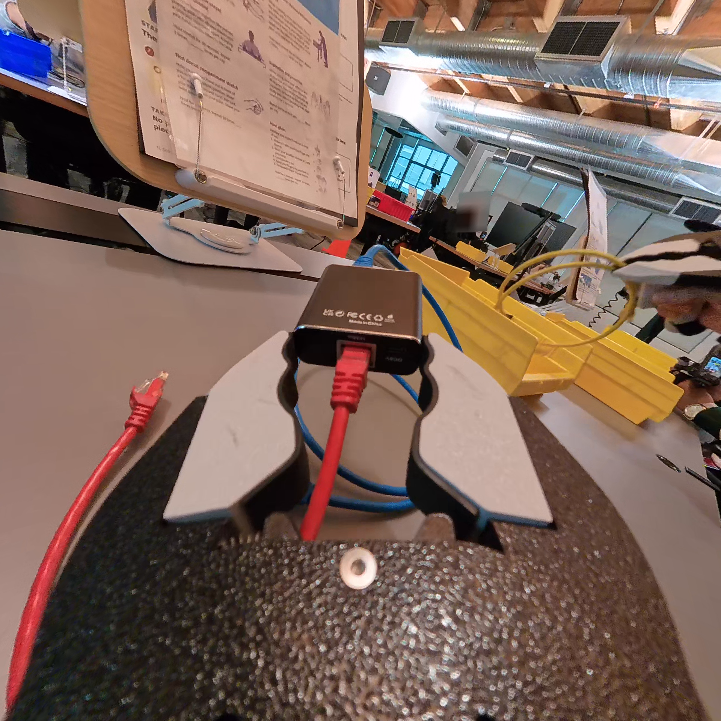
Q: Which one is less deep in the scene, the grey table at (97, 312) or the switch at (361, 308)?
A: The switch.
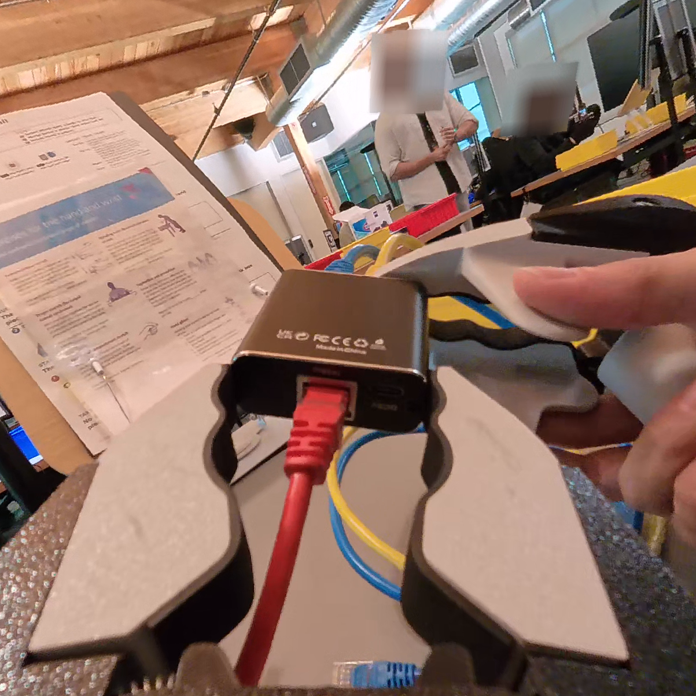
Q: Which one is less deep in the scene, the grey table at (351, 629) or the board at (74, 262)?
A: The grey table.
